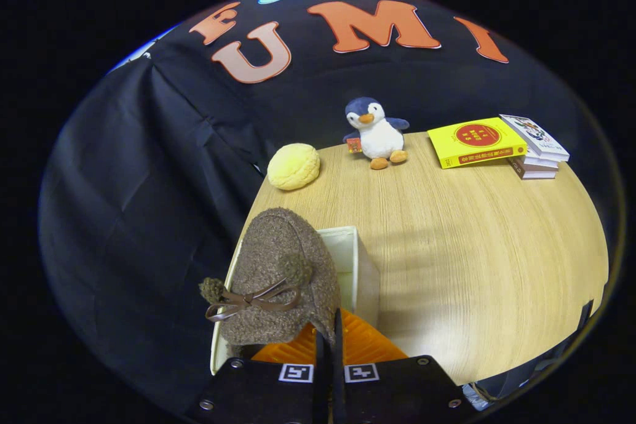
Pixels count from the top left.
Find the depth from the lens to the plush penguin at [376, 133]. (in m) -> 0.45 m
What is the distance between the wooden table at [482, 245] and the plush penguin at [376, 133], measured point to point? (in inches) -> 15 in
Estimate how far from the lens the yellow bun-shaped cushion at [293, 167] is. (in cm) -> 53 cm
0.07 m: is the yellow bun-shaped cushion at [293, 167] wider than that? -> yep
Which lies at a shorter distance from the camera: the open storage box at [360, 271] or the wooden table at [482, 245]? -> the open storage box
